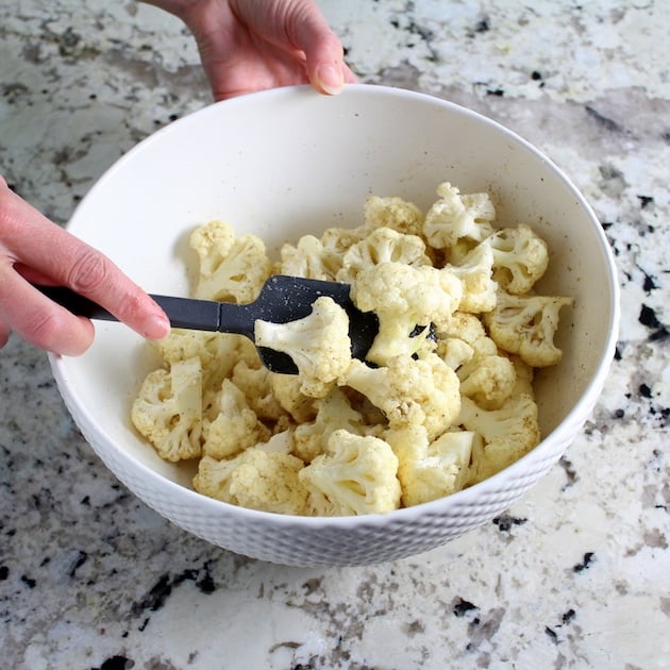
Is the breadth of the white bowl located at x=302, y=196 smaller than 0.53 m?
Yes.
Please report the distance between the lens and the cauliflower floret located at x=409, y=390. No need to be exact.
0.56 m.
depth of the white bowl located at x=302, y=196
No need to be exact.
0.68 m.
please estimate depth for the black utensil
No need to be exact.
0.59 m.
